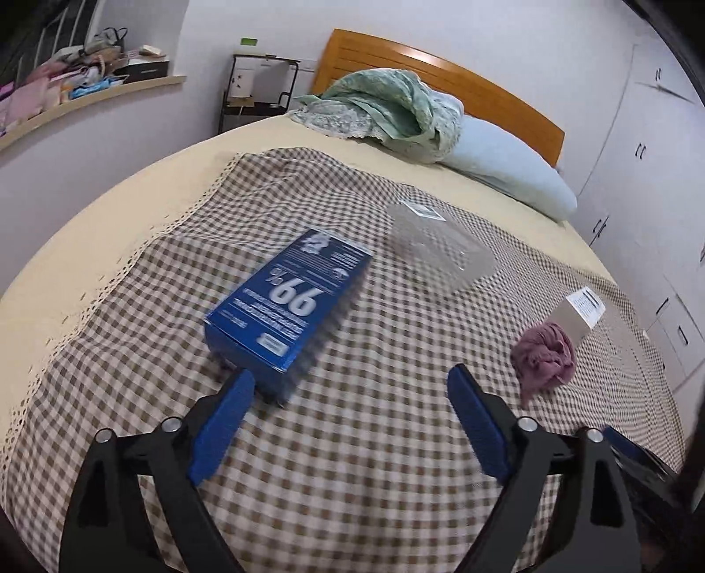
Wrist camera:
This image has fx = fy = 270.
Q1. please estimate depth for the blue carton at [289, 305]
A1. 160 mm

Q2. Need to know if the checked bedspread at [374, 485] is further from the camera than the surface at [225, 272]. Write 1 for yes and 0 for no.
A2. 0

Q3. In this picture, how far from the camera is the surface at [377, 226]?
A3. 367 mm

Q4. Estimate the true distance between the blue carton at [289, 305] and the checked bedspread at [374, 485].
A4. 126 mm

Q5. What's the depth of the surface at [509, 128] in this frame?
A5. 1279 mm

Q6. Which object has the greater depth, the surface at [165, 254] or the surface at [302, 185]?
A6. The surface at [302, 185]

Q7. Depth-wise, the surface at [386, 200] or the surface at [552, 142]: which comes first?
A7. The surface at [386, 200]

